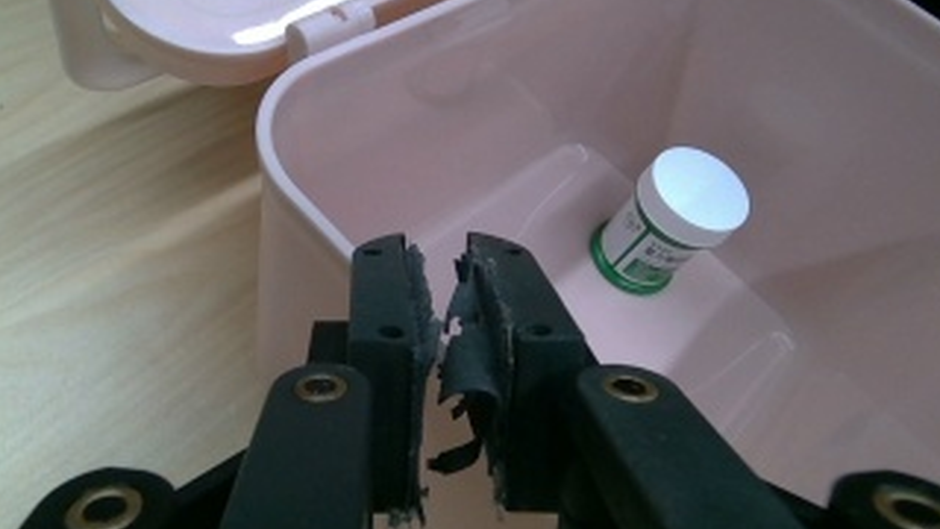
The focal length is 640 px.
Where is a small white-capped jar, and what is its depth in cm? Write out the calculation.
Position in the image: (685, 207)
Edge pixels: (610, 281), (726, 165)
Size in the image = √((726 − 610)² + (281 − 165)²) = 164 px
Real size ≈ 6.6 cm
Depth = focal length × real size / size in the image = 640 × 6.6 / 164 = 25.8 cm
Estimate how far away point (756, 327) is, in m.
0.285
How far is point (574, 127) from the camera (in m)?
0.307
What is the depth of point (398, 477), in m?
0.080
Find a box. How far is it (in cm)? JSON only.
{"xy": [691, 30], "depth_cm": 25.5}
